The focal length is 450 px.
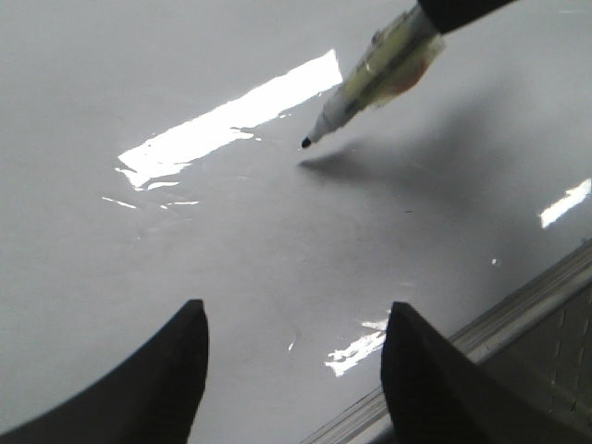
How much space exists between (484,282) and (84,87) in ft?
0.798

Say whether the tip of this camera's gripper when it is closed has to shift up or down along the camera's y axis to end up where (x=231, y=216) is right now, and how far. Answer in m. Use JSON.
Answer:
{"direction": "up", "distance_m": 0.026}

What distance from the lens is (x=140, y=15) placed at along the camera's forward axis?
26.4cm

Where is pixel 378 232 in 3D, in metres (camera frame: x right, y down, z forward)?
(0.046, 0.016, 0.255)

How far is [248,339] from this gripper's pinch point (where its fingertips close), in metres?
0.117

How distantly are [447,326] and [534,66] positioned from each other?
18.6 cm

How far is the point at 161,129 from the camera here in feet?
0.816

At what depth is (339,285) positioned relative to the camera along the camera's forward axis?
24.2cm

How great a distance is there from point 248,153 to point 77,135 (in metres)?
0.089

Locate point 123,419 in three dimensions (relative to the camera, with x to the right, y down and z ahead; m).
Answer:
(-0.024, 0.030, 0.065)

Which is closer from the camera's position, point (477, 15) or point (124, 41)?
point (477, 15)

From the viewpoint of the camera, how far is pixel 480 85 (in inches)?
11.63

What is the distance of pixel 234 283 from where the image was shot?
0.232m

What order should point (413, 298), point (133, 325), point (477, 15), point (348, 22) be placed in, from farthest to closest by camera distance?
point (348, 22) → point (413, 298) → point (133, 325) → point (477, 15)

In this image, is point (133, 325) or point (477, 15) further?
point (133, 325)

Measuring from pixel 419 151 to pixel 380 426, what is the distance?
0.152 meters

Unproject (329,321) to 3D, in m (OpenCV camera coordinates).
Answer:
(0.017, 0.061, 0.236)

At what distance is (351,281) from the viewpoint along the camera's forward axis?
0.800 feet

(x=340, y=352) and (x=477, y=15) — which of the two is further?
(x=340, y=352)

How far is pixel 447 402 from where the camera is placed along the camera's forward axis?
0.251 ft

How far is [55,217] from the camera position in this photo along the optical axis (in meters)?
0.226

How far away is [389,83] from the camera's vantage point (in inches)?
8.48

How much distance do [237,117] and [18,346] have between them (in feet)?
0.507

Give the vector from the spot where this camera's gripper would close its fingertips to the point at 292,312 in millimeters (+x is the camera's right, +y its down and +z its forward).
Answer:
(-1, 23, 117)

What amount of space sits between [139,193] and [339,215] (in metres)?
0.107

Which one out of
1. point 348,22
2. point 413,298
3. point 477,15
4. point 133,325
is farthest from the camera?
point 348,22

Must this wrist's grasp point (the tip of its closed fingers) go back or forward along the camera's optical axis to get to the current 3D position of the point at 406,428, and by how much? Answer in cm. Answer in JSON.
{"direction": "back", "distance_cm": 2.0}
